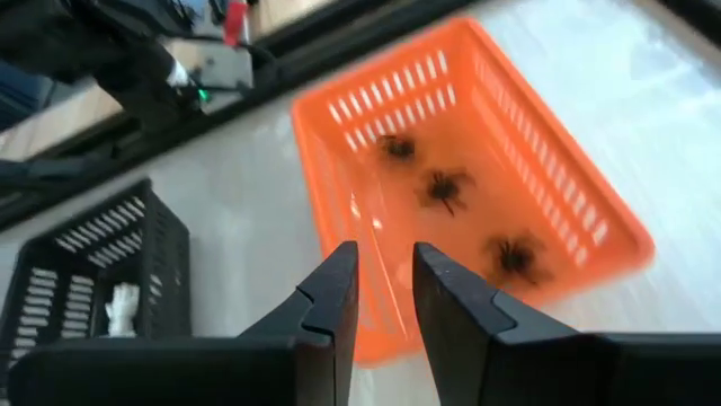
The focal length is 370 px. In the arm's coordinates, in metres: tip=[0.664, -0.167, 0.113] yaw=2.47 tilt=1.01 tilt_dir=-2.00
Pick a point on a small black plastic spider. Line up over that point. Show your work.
Small black plastic spider: at (397, 144)
Where the gripper would land: (445, 340)
Offset right in the image ≈ -0.012 m
Offset up in the image ≈ 0.121 m
Image right, in the arm's axes = (cos(yaw), sin(yaw)) = (cos(2.47), sin(2.47)) = (-0.783, 0.622)
Image up, in the arm's axes = (-sin(yaw), cos(yaw)) = (-0.622, -0.783)
Move = offset right × image right + offset up × image up = -0.012 × (-0.783, 0.622) + 0.121 × (-0.622, -0.783) = (-0.066, -0.102) m
Target = tip + move = (0.664, -0.167) + (-0.066, -0.102) = (0.598, -0.269) m
Distance to move = √((-0.066)² + (-0.102)²) = 0.121 m
Lined up to begin with (within 0.02 m)? 0.121 ≥ 0.02, so no
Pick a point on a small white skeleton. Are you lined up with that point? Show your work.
Small white skeleton: at (121, 309)
Where the gripper would land: (445, 340)
Offset right in the image ≈ -0.212 m
Offset up in the image ≈ 0.034 m
Image right, in the arm's axes = (cos(yaw), sin(yaw)) = (cos(2.47), sin(2.47)) = (-0.783, 0.622)
Image up, in the arm's axes = (-sin(yaw), cos(yaw)) = (-0.622, -0.783)
Move = offset right × image right + offset up × image up = -0.212 × (-0.783, 0.622) + 0.034 × (-0.622, -0.783) = (0.145, -0.158) m
Target = tip + move = (0.664, -0.167) + (0.145, -0.158) = (0.809, -0.325) m
Distance to move = √(0.145² + (-0.158)²) = 0.214 m
Lined up (within 0.02 m)? 0.214 ≥ 0.02, so no
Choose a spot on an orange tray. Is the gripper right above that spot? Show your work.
Orange tray: at (439, 95)
Where the gripper would land: (445, 340)
Offset right in the image ≈ 0.022 m
Offset up in the image ≈ 0.138 m
Image right, in the arm's axes = (cos(yaw), sin(yaw)) = (cos(2.47), sin(2.47)) = (-0.783, 0.622)
Image up, in the arm's axes = (-sin(yaw), cos(yaw)) = (-0.622, -0.783)
Move = offset right × image right + offset up × image up = 0.022 × (-0.783, 0.622) + 0.138 × (-0.622, -0.783) = (-0.103, -0.094) m
Target = tip + move = (0.664, -0.167) + (-0.103, -0.094) = (0.561, -0.261) m
Distance to move = √((-0.103)² + (-0.094)²) = 0.139 m
Lined up (within 0.02 m)? 0.139 ≥ 0.02, so no
